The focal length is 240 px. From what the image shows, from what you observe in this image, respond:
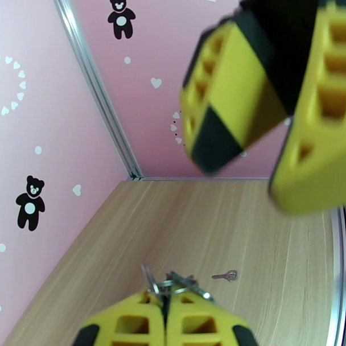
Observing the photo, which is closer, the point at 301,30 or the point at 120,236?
the point at 301,30

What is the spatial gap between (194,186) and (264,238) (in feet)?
0.95

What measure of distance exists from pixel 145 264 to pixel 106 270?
105 mm

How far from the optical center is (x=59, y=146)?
0.65m

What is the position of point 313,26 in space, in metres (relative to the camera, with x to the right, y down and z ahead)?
(0.062, -0.064, 0.073)

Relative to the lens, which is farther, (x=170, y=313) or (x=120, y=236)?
(x=120, y=236)

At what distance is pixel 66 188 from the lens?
673 mm

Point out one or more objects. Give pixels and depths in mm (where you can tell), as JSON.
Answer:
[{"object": "pink walls", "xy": [45, 142], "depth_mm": 614}, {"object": "tabletop", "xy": [250, 227], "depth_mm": 516}, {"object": "loose key", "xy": [227, 276], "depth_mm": 432}, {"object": "keyring", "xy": [177, 281]}]

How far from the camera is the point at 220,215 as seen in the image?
1.906 ft

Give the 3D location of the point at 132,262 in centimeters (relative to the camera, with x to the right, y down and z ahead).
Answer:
(-9.7, 21.5, 54.0)

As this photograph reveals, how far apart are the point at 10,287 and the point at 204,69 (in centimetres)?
67.5

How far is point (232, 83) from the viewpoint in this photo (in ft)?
0.29

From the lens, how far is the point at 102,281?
0.51 metres

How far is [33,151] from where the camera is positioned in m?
0.58

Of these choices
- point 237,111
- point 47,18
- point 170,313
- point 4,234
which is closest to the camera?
point 170,313

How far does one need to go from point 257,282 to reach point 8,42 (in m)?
0.86

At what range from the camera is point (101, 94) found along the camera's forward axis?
2.503 feet

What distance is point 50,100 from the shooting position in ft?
2.04
